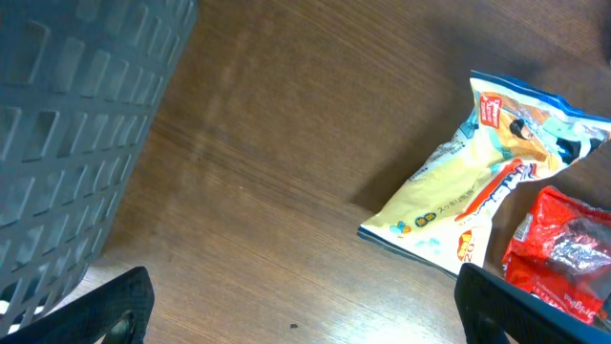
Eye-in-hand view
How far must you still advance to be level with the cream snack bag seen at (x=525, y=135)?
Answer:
~153 mm.
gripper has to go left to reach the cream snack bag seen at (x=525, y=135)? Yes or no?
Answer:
No.
